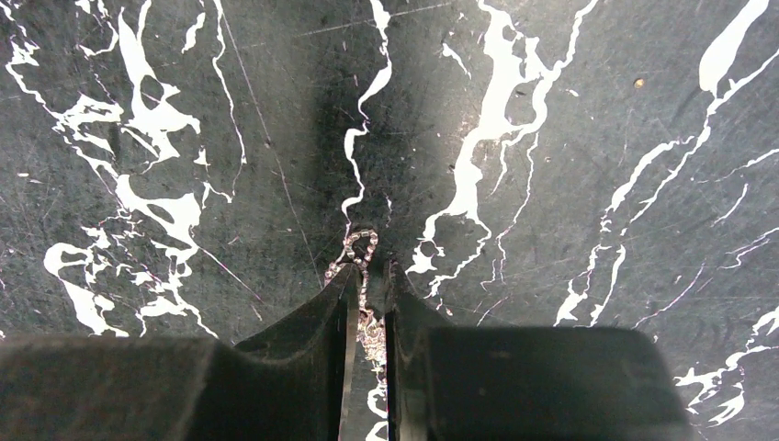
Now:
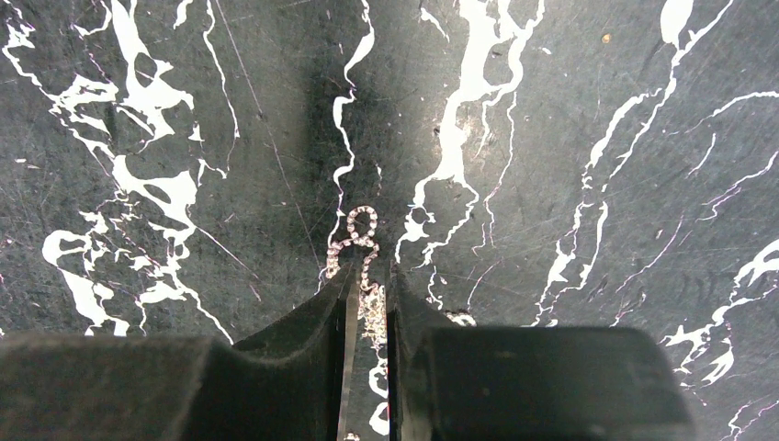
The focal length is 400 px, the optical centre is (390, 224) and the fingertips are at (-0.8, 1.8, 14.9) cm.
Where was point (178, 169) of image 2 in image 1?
[183, 191]
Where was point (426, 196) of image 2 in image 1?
[437, 230]
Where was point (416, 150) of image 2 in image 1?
[429, 185]
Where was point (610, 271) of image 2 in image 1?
[622, 312]
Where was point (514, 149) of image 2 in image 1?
[532, 189]
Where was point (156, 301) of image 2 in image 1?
[157, 315]
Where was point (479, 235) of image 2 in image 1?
[489, 271]
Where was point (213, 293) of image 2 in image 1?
[214, 311]
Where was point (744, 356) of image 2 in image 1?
[755, 400]
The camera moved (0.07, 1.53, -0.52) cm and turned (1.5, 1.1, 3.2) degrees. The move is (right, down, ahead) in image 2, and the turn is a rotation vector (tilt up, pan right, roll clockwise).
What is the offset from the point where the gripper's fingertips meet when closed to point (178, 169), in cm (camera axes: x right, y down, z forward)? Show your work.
Match in image 1: (183, 191)
Lens distortion: small
Without the rotation = (183, 191) rotated by (-1.5, -1.1, -3.2) degrees = (172, 213)
Parallax in y = 213 - 169 = 44 px
Pixels from centre = 213 - 224 = -11 px
Depth = (focal length * move down - pixels from centre * move ahead) / parallax = (400 * 1.53 - (-11) * (-0.52)) / 44 = (612 - 5.72) / 44 = 606.28 / 44 = 13.8 cm
Right of the camera = (x - centre x) * depth / focal length = (178 - 390) * 13.8 / 400 = -7.3 cm
Down from the camera = (y - centre y) * depth / focal length = (169 - 224) * 13.8 / 400 = -1.9 cm
Offset = (right, down, depth) - fingertips = (-7.3, -1.9, 13.8) - (-0.8, 1.8, 14.9) = (-6.5, -3.7, -1.1) cm
Would closing now pinch that exact spot? no
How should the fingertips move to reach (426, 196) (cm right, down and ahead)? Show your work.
Match in image 1: (437, 230)
Lens distortion: small
Without the rotation = (437, 230) rotated by (-1.5, -1.1, -3.2) degrees = (430, 238)
Parallax in y = 238 - 196 = 42 px
Pixels from centre = 238 - 224 = 14 px
Depth = (focal length * move down - pixels from centre * move ahead) / parallax = (400 * 1.53 - 14 * (-0.52)) / 42 = (612 - (-7.28)) / 42 = 619.28 / 42 = 14.7 cm
Right of the camera = (x - centre x) * depth / focal length = (426 - 390) * 14.7 / 400 = 1.3 cm
Down from the camera = (y - centre y) * depth / focal length = (196 - 224) * 14.7 / 400 = -1.0 cm
Offset = (right, down, depth) - fingertips = (1.3, -1.0, 14.7) - (-0.8, 1.8, 14.9) = (2.1, -2.8, -0.2) cm
Would closing now pinch that exact spot? no
